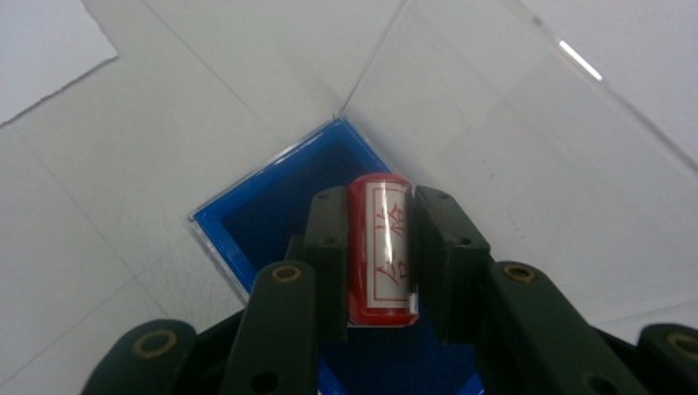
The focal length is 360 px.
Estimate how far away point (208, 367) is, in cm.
6.3
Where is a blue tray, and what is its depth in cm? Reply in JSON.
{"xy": [390, 361], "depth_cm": 14.5}
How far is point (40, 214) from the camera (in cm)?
16.2
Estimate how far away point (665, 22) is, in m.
0.24
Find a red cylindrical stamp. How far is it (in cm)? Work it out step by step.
Location: (381, 298)
Endpoints: (376, 175), (383, 325)
Size in the image = √((383 − 376)² + (325 − 175)²) = 150 px
Real size ≈ 3.7 cm
Depth = focal length × real size ÷ size in the image = 360 × 3.7 ÷ 150 = 8.9 cm
